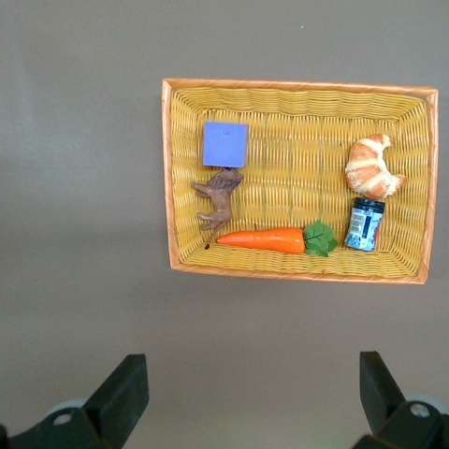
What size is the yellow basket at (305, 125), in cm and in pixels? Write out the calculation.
Actual span ≈ 39.6 cm
Edge pixels: (165, 176), (436, 185)
Apparent span = √((436 − 165)² + (185 − 176)²) = 271 px
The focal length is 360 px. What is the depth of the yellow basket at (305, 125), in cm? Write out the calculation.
Depth = focal length × actual span / apparent span = 360 × 39.6 / 271 = 52.6 cm
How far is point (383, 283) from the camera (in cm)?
60.7
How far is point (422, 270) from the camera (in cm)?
54.6
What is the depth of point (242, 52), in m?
0.563
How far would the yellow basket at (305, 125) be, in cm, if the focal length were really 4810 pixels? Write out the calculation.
Depth = focal length × actual span / apparent span = 4810 × 39.6 / 271 = 702.9 cm
